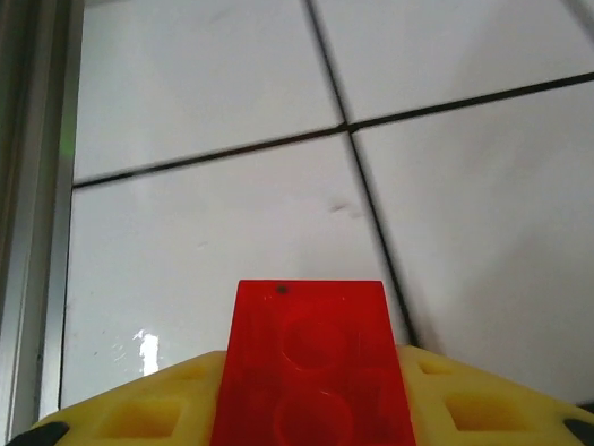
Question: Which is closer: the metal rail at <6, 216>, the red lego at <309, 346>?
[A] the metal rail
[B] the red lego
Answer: B

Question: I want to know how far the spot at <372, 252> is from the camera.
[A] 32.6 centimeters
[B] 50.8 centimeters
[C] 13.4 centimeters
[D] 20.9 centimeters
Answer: C

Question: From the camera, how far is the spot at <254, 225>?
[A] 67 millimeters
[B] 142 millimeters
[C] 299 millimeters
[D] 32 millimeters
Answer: B

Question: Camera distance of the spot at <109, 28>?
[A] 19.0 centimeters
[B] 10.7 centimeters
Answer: A

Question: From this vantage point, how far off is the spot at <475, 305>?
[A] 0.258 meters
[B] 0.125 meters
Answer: B

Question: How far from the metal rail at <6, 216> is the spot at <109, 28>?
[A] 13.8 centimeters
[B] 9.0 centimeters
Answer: B

